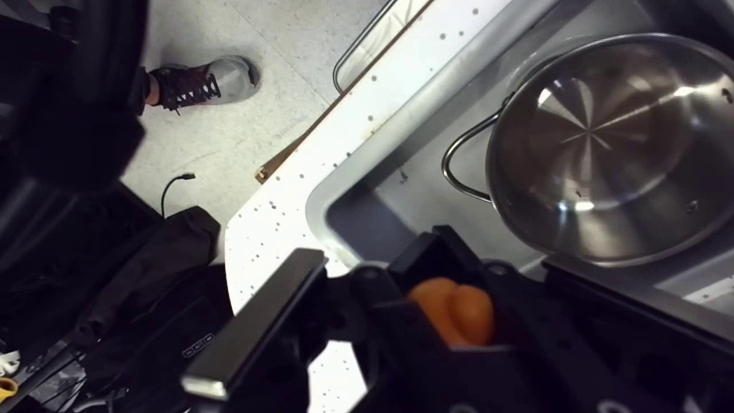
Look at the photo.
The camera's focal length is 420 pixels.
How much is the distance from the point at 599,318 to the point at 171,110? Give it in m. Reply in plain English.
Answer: I get 1.041 m.
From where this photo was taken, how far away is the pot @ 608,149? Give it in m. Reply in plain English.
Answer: It's 0.245 m away.
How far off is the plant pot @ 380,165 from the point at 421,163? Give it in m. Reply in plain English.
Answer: I can't find the plant pot in this picture.
